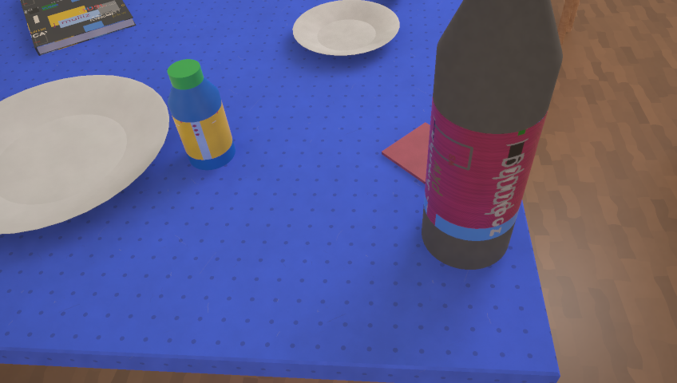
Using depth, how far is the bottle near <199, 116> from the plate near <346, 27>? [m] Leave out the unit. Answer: 0.301
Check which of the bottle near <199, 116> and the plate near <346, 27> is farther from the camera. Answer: plate
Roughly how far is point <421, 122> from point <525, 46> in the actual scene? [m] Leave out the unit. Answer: 0.278
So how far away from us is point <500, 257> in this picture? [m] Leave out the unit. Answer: 0.435
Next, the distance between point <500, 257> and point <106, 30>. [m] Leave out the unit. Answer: 0.628
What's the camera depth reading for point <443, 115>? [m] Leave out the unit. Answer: 0.338
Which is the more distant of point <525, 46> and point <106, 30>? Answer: point <106, 30>
